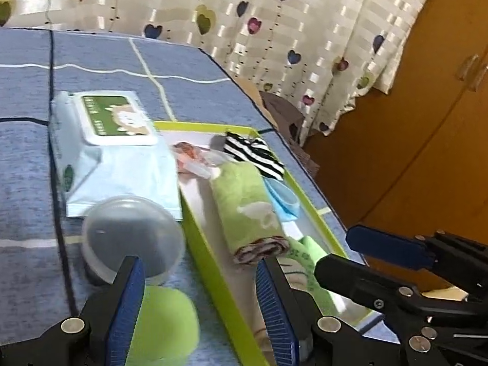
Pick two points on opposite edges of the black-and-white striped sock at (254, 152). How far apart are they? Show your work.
Physical span ≈ 8.1 cm
Edge pixels: (226, 135), (284, 171)
Span in the image = √((284 - 226)² + (171 - 135)²) = 68 px
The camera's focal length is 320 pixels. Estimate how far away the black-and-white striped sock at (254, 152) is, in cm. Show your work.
Distance from the camera = focal length · physical span / span in the image = 320 · 8.1 / 68 = 38.1 cm
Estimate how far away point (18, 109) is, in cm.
33.1
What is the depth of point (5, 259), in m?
0.21
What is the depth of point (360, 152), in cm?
101.9
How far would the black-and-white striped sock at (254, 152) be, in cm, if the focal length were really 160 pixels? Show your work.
Distance from the camera = focal length · physical span / span in the image = 160 · 8.1 / 68 = 19.1 cm
